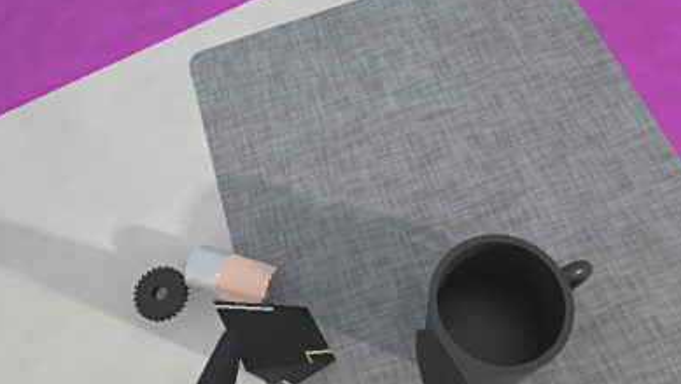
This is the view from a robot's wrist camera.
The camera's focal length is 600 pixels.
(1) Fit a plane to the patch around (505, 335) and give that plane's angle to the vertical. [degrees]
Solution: 90
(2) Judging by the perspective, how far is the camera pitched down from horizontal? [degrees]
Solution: 66
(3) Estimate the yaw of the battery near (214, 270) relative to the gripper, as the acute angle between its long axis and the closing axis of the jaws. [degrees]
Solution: 20
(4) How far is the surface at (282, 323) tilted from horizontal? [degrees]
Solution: 70
